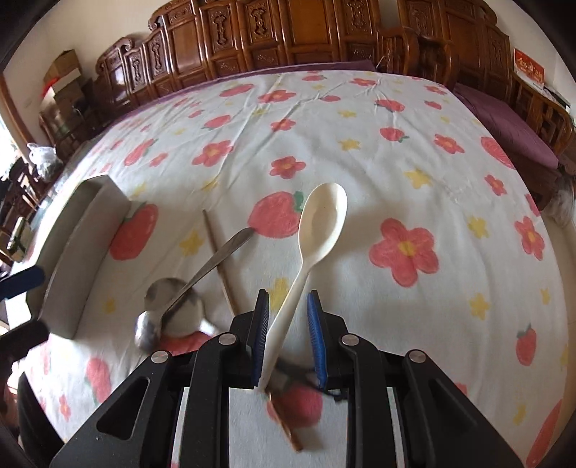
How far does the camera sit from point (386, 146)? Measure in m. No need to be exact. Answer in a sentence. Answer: The camera is separated from point (386, 146) by 0.21 meters.
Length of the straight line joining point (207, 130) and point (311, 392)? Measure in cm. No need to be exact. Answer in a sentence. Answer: Going straight from point (207, 130) to point (311, 392) covers 36 centimeters.
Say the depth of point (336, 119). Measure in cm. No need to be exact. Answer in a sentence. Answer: Along the camera's viewing axis, point (336, 119) is 26 centimeters out.
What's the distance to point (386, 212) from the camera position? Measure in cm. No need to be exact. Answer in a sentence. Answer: Measured from the camera, point (386, 212) is 17 centimeters away.
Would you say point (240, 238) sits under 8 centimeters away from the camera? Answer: no
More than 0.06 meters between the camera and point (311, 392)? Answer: yes
